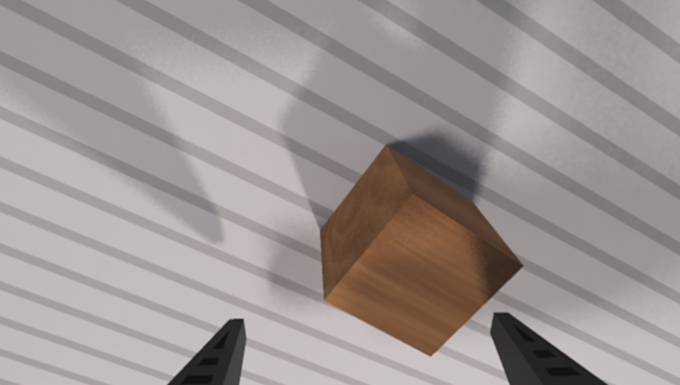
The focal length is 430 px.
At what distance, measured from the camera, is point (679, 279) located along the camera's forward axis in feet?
0.46

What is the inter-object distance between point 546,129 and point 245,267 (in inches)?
3.63

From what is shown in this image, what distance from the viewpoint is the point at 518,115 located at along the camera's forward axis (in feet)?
0.37

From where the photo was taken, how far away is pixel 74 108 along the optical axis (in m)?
0.10

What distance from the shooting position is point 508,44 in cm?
10.6

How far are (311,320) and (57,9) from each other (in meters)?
0.11

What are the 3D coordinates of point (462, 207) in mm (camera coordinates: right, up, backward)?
(30, -4, -107)

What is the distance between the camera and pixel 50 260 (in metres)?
0.12

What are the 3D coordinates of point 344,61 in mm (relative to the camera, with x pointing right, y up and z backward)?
(1, 32, -105)

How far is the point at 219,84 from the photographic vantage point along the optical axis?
10.5cm

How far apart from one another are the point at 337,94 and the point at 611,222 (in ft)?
0.29

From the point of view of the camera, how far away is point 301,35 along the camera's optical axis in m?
0.10

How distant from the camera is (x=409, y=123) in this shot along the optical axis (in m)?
0.11

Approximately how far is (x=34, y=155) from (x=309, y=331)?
93 mm
